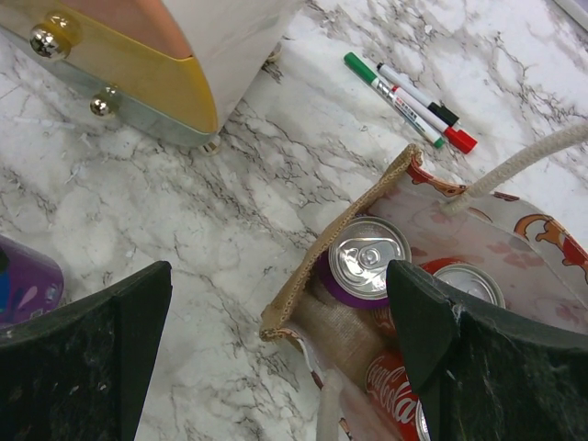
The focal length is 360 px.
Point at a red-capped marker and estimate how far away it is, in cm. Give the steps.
Pixel: (457, 138)
Edges: (393, 88), (473, 149)
Size in the image = √((473 - 393)² + (149 - 88)²) = 101 px
Real size ≈ 10.3 cm
Depth = focal length × real size / size in the image = 360 × 10.3 / 101 = 36.7 cm
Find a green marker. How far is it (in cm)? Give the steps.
Pixel: (354, 63)
Edges: (346, 54), (442, 145)
Size in the image = √((442 - 346)² + (145 - 54)²) = 132 px
Real size ≈ 14.1 cm
Depth = focal length × real size / size in the image = 360 × 14.1 / 132 = 38.5 cm
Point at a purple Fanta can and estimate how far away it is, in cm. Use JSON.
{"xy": [31, 277], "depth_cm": 26.6}
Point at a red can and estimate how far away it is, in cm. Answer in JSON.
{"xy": [389, 390], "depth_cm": 24.7}
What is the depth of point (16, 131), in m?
0.364
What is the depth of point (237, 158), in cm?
36.6
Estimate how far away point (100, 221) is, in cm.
34.6
